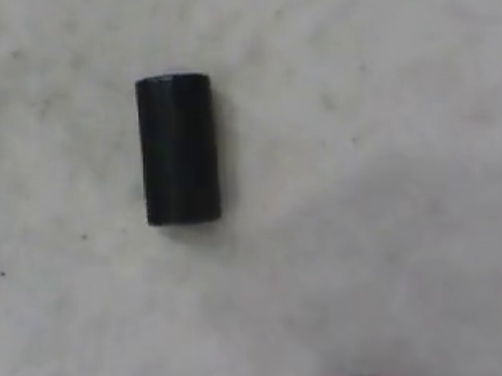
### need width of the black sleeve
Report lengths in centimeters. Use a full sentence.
The black sleeve has a width of 1.8 centimeters.

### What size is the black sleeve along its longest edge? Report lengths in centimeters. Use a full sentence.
The estimate for the length of the black sleeve is 3.5 centimeters.

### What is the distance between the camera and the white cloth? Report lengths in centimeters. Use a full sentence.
The camera sees the white cloth at a depth of 19.3 centimeters.

